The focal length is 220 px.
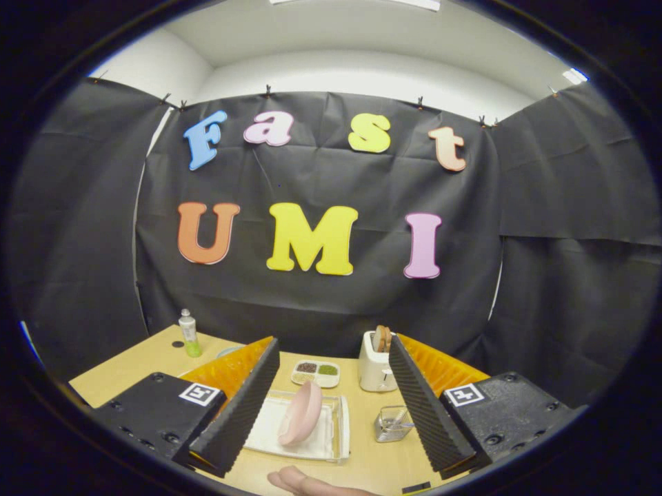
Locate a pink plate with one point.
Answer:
[299,412]

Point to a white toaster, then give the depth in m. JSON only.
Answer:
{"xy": [376, 369], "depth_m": 0.540}

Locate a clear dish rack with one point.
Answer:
[332, 441]

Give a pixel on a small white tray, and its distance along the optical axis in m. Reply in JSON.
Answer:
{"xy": [317, 373], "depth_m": 0.636}

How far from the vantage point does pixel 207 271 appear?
857 mm

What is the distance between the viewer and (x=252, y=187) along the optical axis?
87.1 cm

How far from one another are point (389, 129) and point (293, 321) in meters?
1.068

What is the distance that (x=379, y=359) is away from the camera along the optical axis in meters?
0.544

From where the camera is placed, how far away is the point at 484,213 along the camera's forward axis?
858mm

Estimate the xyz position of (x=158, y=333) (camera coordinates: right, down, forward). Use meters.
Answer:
(-0.749, 0.413, 0.662)

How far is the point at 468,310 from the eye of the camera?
0.853m

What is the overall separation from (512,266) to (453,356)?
579 mm

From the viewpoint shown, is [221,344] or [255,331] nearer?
[221,344]

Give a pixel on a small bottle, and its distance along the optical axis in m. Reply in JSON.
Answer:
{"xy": [188, 333], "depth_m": 0.585}

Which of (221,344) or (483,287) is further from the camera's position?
(483,287)

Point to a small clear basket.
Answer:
(392,424)

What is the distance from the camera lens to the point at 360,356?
68.0 centimetres

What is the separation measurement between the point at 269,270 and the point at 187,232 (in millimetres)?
447

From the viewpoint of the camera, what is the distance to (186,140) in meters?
0.846

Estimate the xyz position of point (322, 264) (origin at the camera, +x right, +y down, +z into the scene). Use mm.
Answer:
(-34, 76, 878)

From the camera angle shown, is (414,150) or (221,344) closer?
(221,344)

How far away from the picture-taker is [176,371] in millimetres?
465

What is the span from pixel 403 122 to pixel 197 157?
1018 mm
